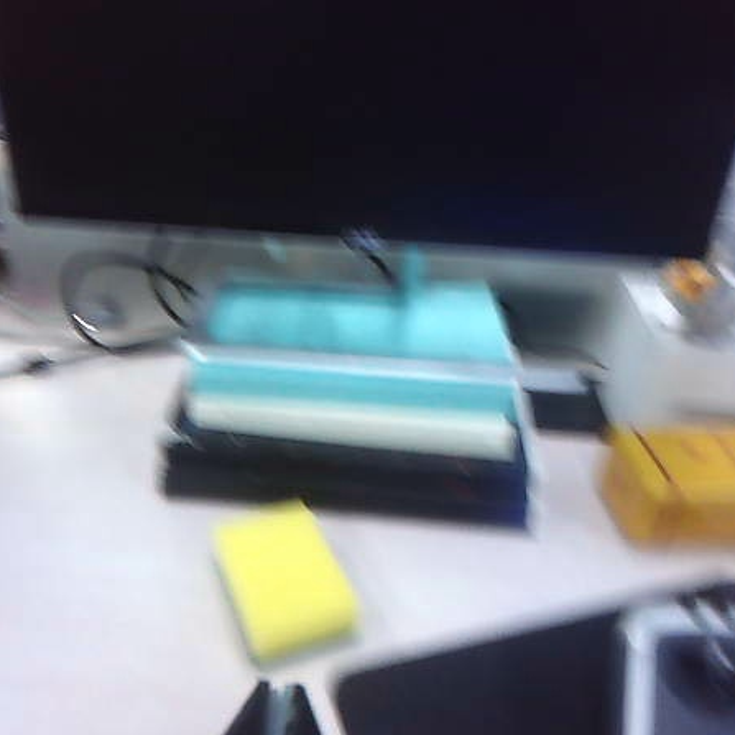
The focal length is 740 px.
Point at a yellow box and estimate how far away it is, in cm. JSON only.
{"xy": [676, 484], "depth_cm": 54.7}
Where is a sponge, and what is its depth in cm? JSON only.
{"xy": [293, 596], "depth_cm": 47.6}
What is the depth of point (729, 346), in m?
0.597
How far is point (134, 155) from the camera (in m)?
0.546
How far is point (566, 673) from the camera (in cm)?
47.2
